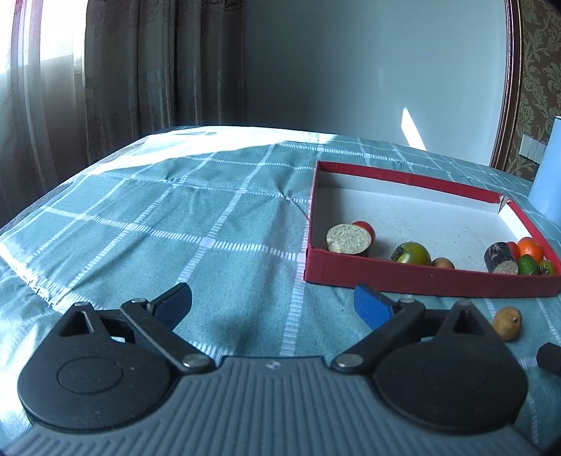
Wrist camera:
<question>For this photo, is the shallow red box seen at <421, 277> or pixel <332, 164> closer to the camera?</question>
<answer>shallow red box seen at <421, 277></answer>
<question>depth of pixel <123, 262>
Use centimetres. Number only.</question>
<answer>20</answer>
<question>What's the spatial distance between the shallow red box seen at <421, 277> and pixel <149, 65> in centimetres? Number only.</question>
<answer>89</answer>
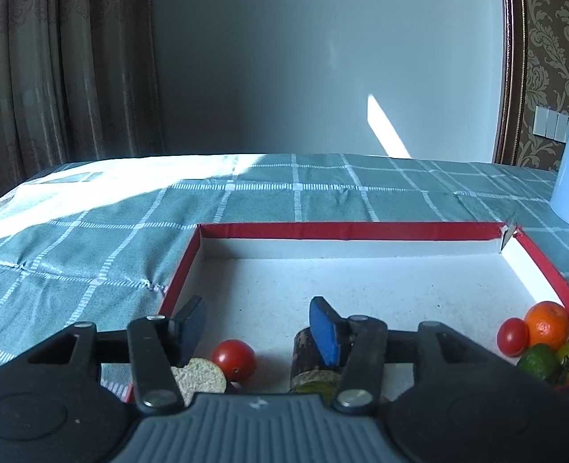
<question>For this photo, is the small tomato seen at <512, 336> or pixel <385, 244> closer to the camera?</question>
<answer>small tomato seen at <512, 336></answer>
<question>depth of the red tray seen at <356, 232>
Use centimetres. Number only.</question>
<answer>29</answer>
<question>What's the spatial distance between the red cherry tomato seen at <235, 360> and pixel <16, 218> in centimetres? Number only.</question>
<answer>40</answer>
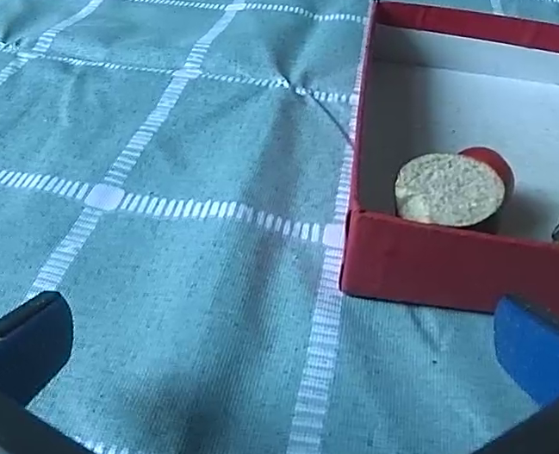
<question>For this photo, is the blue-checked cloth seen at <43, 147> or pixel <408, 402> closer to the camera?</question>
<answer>pixel <408, 402></answer>
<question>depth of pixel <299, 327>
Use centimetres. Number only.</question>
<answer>19</answer>
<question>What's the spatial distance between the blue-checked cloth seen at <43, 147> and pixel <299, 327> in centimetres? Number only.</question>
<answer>14</answer>
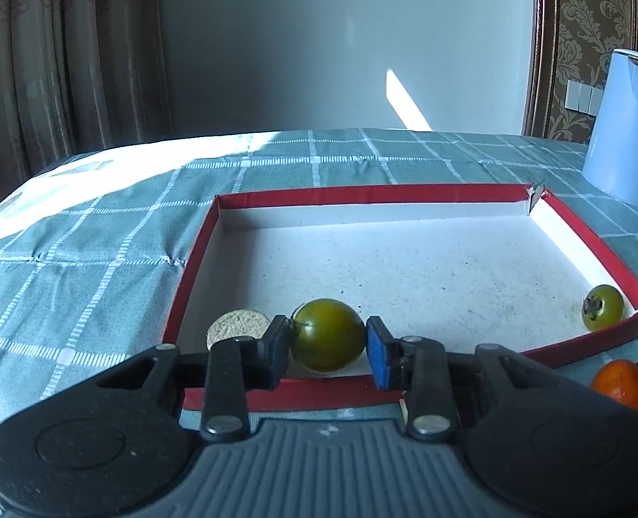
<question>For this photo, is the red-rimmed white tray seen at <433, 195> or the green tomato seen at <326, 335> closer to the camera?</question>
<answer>green tomato</answer>
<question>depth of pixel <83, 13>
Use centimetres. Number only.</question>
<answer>59</answer>
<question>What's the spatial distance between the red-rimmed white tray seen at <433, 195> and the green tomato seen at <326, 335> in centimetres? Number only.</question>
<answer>21</answer>
